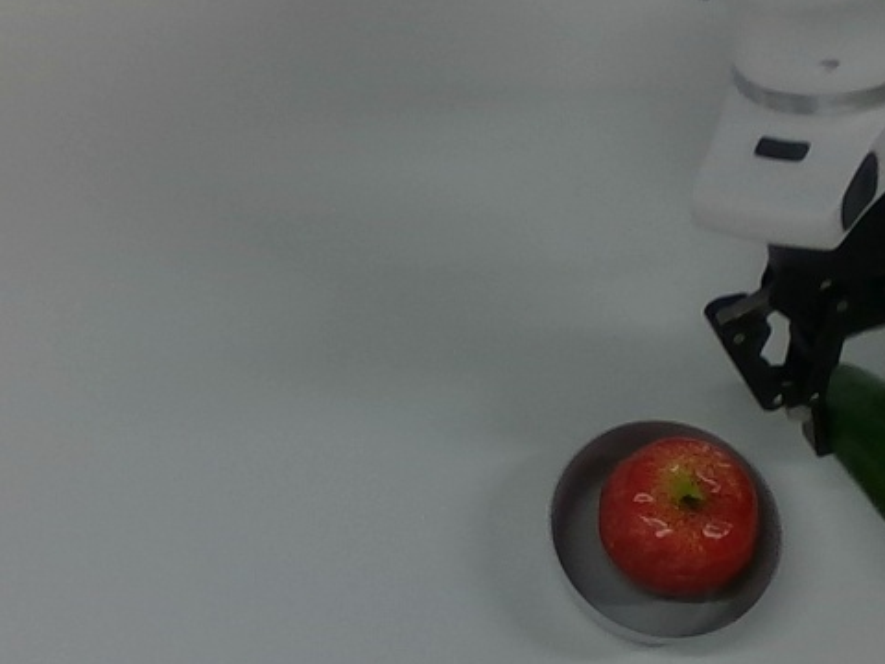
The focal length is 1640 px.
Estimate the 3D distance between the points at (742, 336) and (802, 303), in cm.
3.2
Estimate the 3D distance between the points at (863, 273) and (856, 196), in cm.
7.5
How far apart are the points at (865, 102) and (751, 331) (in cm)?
14.8
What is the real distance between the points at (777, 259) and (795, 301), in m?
0.024
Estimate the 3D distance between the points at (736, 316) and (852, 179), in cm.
12.9
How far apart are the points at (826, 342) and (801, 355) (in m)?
0.023
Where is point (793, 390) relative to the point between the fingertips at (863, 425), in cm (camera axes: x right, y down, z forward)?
-4.5, -1.8, -3.4
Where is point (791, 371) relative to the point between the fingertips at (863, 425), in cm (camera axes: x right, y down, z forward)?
-4.5, -2.7, -3.2
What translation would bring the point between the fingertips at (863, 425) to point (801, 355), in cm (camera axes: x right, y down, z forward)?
-4.3, -3.5, -4.2
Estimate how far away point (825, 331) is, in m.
0.767
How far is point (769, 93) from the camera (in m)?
0.672
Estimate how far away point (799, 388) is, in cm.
79.9
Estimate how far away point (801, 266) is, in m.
0.736
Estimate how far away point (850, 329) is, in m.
0.777
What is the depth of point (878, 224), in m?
0.708
